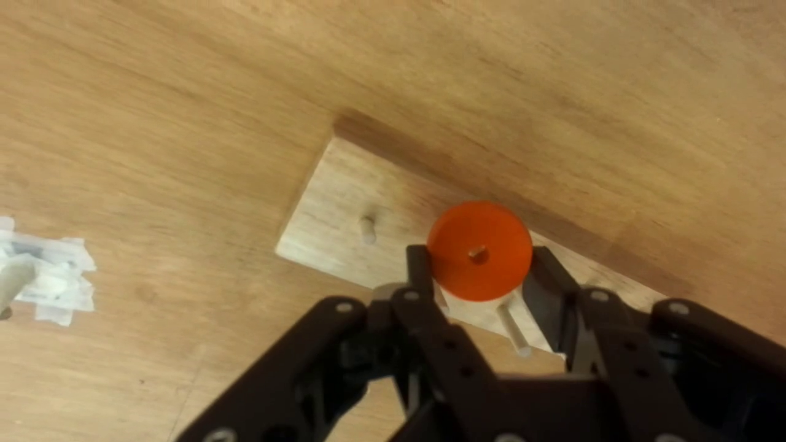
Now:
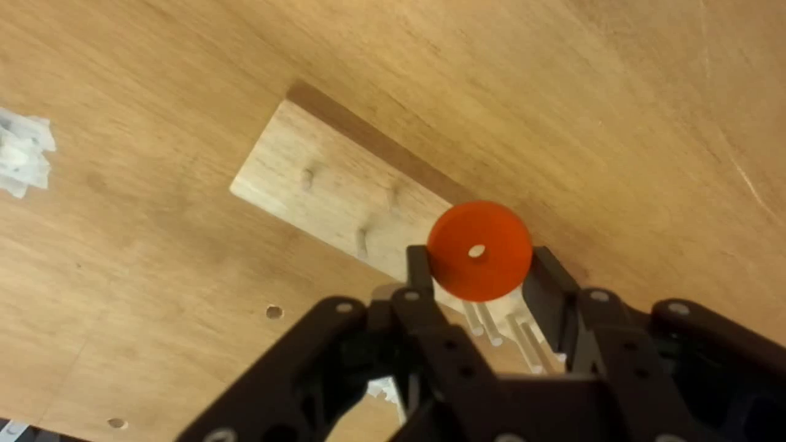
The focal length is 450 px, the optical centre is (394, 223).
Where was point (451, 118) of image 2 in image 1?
[539, 148]
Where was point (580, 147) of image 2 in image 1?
[695, 151]
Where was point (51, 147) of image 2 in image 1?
[91, 267]
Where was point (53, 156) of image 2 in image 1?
[94, 275]
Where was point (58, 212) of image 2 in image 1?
[109, 331]
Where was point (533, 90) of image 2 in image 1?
[636, 97]
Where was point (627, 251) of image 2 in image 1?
[753, 255]
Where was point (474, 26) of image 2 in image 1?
[561, 37]
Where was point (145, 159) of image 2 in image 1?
[195, 259]
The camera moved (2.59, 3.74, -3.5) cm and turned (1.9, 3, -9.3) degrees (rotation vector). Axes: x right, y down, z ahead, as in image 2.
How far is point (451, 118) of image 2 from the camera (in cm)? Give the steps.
Match in image 1: (539, 148)
Lens distortion: small
Without the rotation = (539, 148) rotated by (-1.9, -3, 9.3) degrees = (522, 186)
Parallax in x = 522 − 451 = 71 px
Pixels from centre = 522 − 394 = 128 px
Depth = (focal length × move right − pixels from centre × move ahead) ÷ parallax = (450 × 2.59 − 128 × (-3.5)) ÷ 71 = (1165.5 − (-448)) ÷ 71 = 1613.5 ÷ 71 = 22.7 cm
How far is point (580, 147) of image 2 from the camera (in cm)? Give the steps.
Match in image 1: (695, 151)
Lens distortion: small
Without the rotation = (695, 151) rotated by (-1.9, -3, 9.3) degrees = (667, 214)
Parallax in x = 667 − 580 = 87 px
Pixels from centre = 667 − 394 = 273 px
Depth = (focal length × move right − pixels from centre × move ahead) ÷ parallax = (450 × 2.59 − 273 × (-3.5)) ÷ 87 = (1165.5 − (-955.5)) ÷ 87 = 2121 ÷ 87 = 24.4 cm
